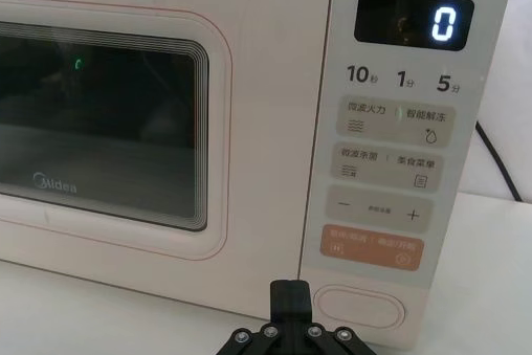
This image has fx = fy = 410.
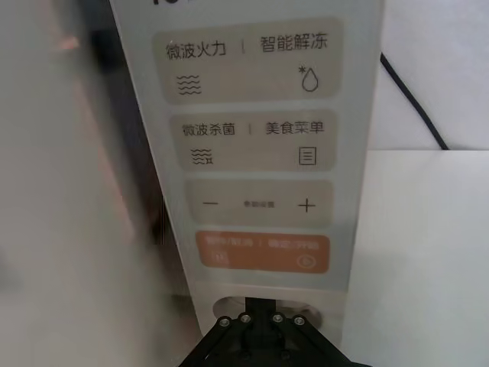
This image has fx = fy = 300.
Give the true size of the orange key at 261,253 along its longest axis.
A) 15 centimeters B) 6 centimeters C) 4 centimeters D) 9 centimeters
B
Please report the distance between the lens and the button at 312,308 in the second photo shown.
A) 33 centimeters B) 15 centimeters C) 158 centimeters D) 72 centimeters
B
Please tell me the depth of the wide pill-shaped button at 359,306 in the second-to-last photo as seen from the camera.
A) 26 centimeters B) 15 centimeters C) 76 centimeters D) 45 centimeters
A
